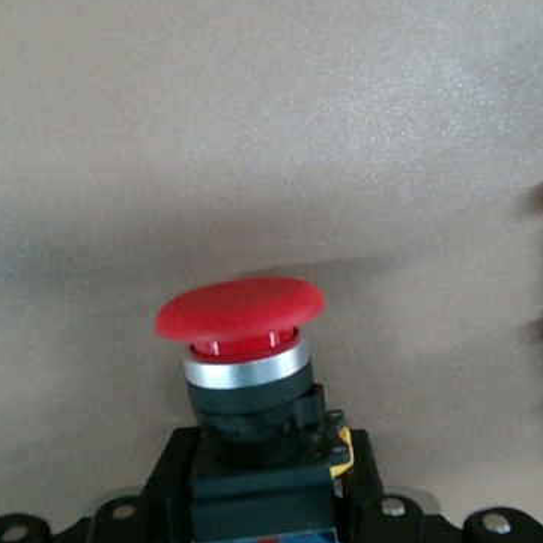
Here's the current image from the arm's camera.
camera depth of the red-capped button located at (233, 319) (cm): 12.8
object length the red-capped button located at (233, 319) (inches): 1.5
